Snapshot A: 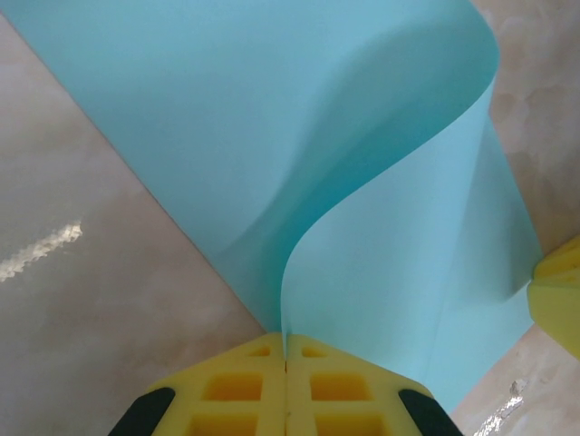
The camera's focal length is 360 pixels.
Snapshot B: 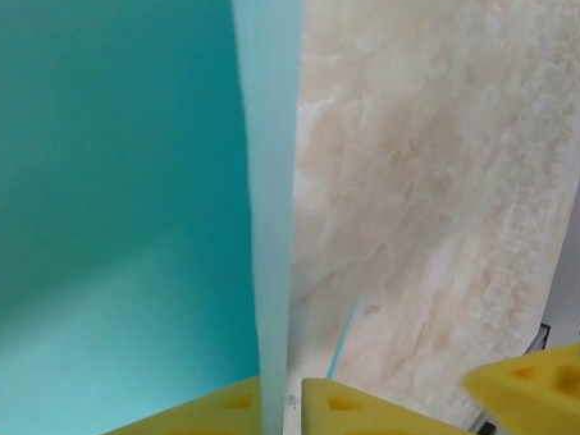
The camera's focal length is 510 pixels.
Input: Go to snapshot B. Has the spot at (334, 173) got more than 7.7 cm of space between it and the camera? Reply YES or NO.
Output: YES.
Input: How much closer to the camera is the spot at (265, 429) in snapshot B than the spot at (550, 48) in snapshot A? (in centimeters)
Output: 4.8 cm.
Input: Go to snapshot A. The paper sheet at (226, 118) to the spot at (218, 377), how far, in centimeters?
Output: 5.7 cm.
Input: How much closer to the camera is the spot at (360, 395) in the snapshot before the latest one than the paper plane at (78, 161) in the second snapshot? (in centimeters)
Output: 2.8 cm.
